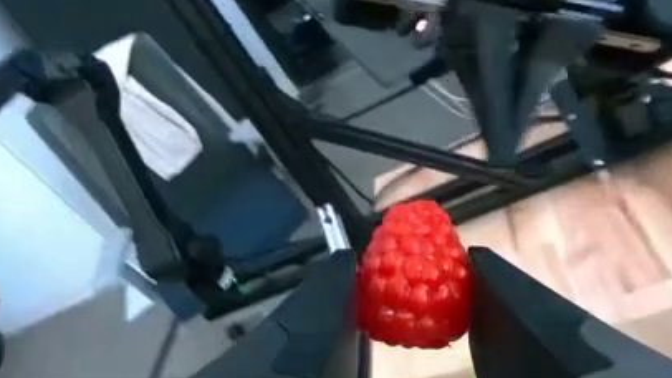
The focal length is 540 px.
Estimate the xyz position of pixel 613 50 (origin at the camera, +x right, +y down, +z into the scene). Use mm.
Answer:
(157, -78, 294)

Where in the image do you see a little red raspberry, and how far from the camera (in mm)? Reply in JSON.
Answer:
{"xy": [412, 274], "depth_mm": 96}

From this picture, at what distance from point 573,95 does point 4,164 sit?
275.3cm

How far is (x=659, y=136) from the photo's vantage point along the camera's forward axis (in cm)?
59.2

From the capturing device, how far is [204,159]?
6.009 feet

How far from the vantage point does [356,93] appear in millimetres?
3287

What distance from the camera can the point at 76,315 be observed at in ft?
10.227

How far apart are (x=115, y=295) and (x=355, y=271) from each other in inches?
126.75

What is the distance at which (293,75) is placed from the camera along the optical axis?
3.795 meters

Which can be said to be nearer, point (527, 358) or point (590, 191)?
point (527, 358)

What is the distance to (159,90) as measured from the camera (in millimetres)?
1714

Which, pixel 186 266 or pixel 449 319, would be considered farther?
pixel 186 266

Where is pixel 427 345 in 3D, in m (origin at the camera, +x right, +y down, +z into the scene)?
(0.017, 0.029, 0.099)

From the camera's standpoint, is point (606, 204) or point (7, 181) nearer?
point (606, 204)

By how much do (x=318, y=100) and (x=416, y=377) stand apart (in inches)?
121.44

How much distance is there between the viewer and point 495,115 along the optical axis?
0.262 m

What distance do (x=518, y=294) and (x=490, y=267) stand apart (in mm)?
12

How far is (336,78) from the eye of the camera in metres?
3.628
